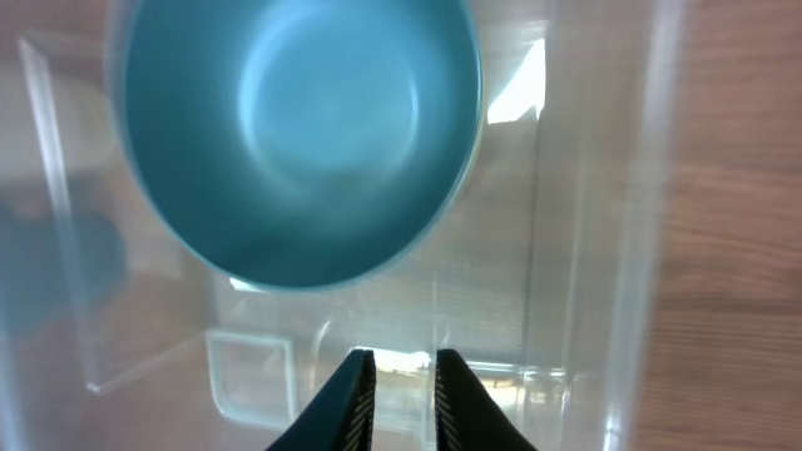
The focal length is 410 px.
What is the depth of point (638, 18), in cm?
22.0
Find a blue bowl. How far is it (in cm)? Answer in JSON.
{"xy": [298, 102], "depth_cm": 23.9}
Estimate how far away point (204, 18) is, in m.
0.23
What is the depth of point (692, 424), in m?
0.26
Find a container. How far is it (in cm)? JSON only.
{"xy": [163, 357], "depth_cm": 34.5}
